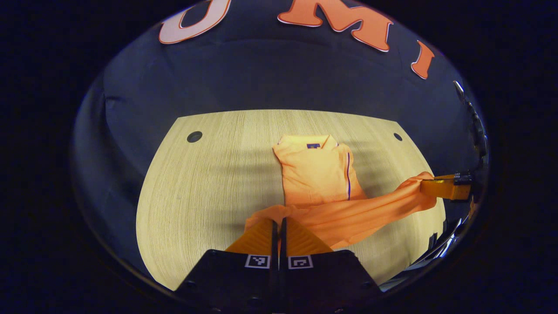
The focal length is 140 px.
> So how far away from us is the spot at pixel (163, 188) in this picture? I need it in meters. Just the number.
0.271
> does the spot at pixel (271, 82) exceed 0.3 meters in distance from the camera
yep
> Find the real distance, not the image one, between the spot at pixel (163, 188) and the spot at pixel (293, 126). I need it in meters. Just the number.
0.465
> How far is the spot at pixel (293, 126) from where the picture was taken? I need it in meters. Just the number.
0.465
